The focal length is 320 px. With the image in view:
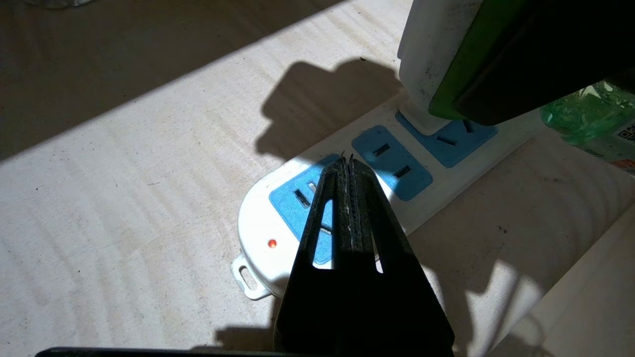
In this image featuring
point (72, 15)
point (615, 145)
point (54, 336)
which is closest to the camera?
point (615, 145)

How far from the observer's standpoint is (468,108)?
0.346 feet

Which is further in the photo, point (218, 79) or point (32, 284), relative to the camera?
point (218, 79)

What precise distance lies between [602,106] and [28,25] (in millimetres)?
299

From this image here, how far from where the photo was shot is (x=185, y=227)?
0.511ft

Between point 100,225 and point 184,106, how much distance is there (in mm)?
76

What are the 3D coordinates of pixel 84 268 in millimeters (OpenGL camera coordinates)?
(-107, -38, -146)

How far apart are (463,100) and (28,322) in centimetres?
19.4

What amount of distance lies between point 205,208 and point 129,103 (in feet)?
0.266

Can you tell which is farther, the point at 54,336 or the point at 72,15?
the point at 72,15

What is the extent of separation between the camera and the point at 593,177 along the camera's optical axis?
179 mm

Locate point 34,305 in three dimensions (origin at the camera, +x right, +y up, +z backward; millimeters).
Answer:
(-124, -52, -138)

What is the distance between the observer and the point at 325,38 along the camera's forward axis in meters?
0.210

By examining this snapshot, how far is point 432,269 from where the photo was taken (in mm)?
153

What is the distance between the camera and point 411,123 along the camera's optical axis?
0.515 ft

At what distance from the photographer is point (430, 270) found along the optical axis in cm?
15.3

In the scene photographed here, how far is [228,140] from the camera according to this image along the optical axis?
0.577ft

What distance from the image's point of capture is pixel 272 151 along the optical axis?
0.174 metres

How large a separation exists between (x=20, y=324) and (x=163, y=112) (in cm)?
11.6

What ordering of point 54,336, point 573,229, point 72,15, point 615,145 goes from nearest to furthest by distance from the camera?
point 615,145 → point 54,336 → point 573,229 → point 72,15

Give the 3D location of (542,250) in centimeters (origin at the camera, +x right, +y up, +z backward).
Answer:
(11.4, -3.3, -16.2)

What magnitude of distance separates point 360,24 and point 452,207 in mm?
138
